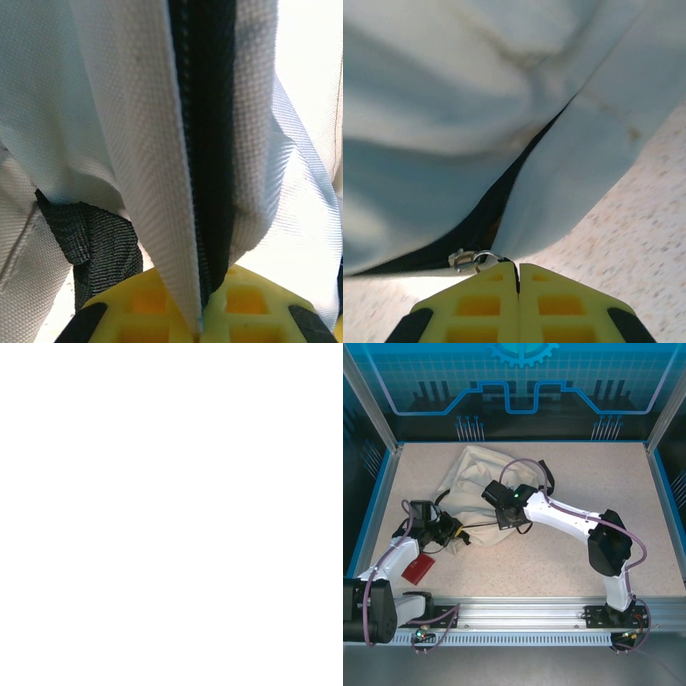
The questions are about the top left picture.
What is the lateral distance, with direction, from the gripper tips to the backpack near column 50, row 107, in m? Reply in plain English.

I need to move sideways to line up with the backpack near column 50, row 107, and the move is 0.054 meters left.

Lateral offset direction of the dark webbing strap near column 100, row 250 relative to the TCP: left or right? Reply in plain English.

With respect to the fingers, the dark webbing strap near column 100, row 250 is located on the left.

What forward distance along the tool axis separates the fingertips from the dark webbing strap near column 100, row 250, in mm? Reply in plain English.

The approach-axis offset between the TCP and the dark webbing strap near column 100, row 250 is 25 millimeters.

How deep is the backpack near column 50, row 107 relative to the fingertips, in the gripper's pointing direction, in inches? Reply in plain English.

Looking down the gripper's axis, the fingertips are behind the backpack near column 50, row 107 by 1.3 inches.

